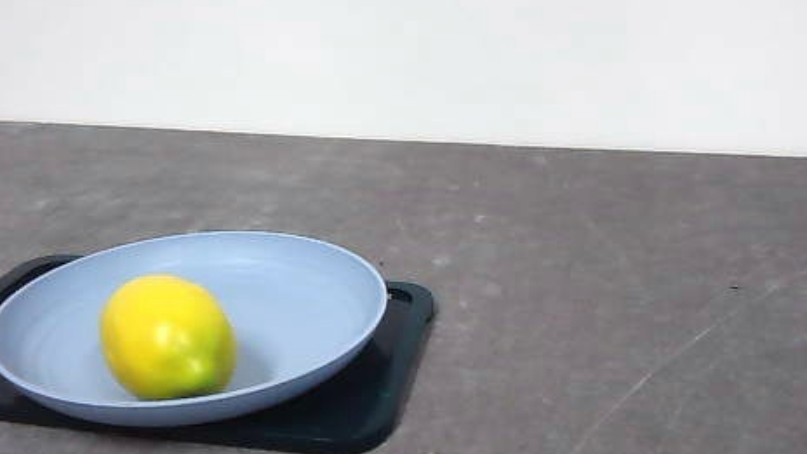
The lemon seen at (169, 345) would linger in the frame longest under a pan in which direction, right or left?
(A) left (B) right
(A) left
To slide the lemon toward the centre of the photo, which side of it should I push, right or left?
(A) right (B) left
(B) left
